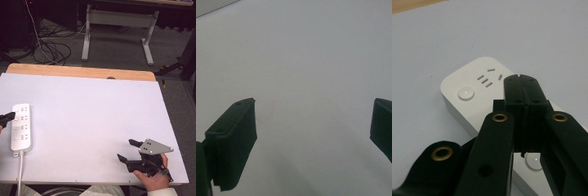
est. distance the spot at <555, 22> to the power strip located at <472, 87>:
20.1 cm.
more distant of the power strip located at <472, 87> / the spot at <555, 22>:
The spot at <555, 22>.
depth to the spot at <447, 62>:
23.5 cm.
